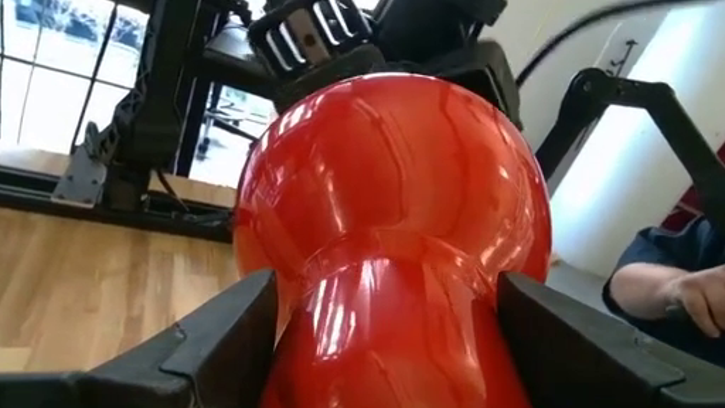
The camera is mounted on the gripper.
[request] Need the farther of the surface at <445, 54> and the surface at <523, 172> from the camera.
[reply] the surface at <445, 54>
[request] From this vantage point, how far off is the surface at <596, 211>?
[reply] 3126 mm
[request] Estimate the camera's range to the surface at <611, 184>.
[reply] 3051 mm
[request] What distance is there between the surface at <105, 259> and the surface at <445, 54>?
[reply] 459 mm
[request] Camera distance of the surface at <609, 390>?
[reply] 66 mm
